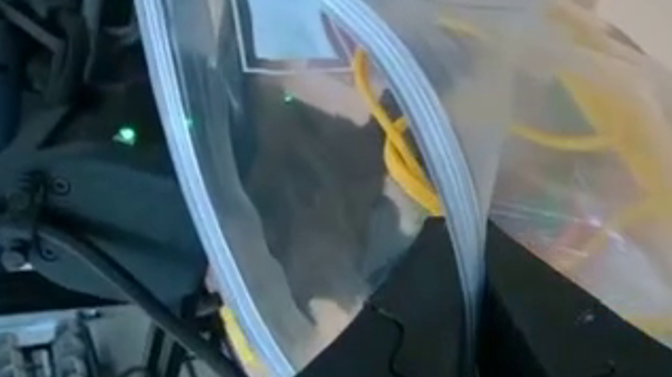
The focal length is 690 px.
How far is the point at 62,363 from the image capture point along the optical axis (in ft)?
13.14

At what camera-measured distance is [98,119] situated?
250 millimetres

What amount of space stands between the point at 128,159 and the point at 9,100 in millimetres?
80

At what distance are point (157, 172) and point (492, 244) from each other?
163 mm

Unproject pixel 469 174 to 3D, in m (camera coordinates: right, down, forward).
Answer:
(0.018, -0.002, 0.093)

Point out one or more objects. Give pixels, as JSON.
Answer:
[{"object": "clear plastic zip bag", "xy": [427, 113]}]

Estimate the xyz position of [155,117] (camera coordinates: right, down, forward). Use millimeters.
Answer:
(-64, -26, 252)

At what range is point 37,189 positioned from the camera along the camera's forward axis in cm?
24.0

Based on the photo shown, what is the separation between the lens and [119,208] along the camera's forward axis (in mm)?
240

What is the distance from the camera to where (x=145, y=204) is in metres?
0.24

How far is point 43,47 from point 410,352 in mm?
256

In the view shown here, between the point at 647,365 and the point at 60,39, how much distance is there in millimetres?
256

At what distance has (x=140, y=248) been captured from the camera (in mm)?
247

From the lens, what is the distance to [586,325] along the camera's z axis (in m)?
0.07

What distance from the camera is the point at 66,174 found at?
237mm
